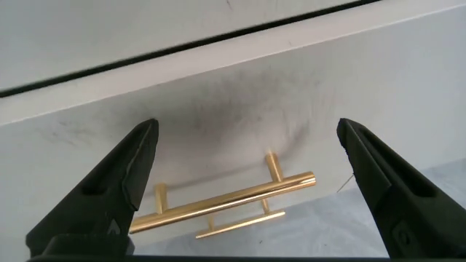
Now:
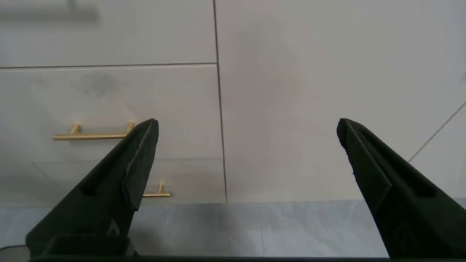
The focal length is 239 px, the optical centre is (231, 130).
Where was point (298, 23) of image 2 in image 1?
out of view
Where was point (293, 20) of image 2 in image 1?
out of view
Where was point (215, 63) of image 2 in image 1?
out of view
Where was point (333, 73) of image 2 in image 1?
out of view
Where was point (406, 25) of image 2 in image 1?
out of view
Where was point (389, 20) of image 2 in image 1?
out of view
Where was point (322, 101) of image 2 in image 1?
out of view
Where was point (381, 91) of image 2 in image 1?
out of view
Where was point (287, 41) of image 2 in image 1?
out of view
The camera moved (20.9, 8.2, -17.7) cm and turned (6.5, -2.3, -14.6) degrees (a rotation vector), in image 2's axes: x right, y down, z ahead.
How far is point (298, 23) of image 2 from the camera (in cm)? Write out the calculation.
Same point in image 1: out of view, so can't triangulate
Depth by eye ≈ 28.3 cm
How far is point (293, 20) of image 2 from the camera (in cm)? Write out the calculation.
Same point in image 1: out of view, so can't triangulate
Depth by eye ≈ 28.0 cm
